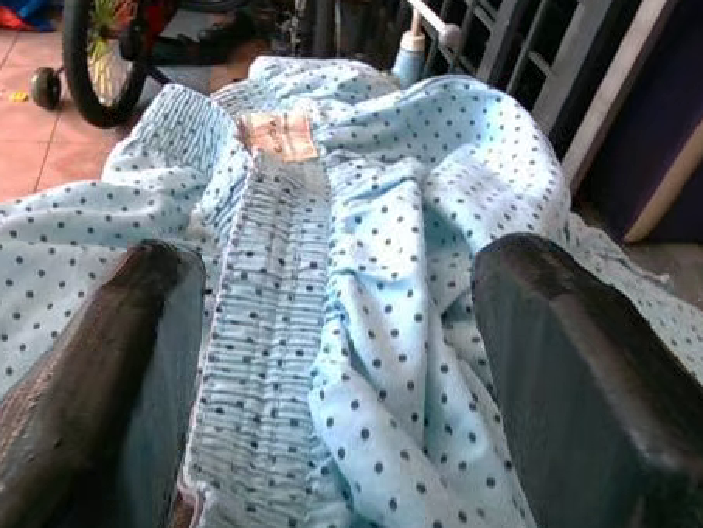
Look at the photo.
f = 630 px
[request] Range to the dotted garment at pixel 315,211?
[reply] The dotted garment at pixel 315,211 appears at a camera distance of 19.0 centimeters.
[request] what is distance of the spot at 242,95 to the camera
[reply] In camera coordinates, the spot at 242,95 has a depth of 29.0 centimeters.
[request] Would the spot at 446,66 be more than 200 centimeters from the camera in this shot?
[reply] Nope
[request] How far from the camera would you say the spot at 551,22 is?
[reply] The spot at 551,22 has a depth from the camera of 100.5 centimeters.
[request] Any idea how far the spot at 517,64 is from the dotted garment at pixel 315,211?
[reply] From the spot at 517,64 to the dotted garment at pixel 315,211 it is 95.6 centimeters.
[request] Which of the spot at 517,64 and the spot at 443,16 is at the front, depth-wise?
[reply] Of the spot at 517,64 and the spot at 443,16, the one in front from the camera's view is the spot at 517,64.
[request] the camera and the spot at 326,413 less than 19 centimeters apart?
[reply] Yep
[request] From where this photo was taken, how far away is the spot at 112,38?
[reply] The spot at 112,38 appears at a camera distance of 121.0 centimeters.
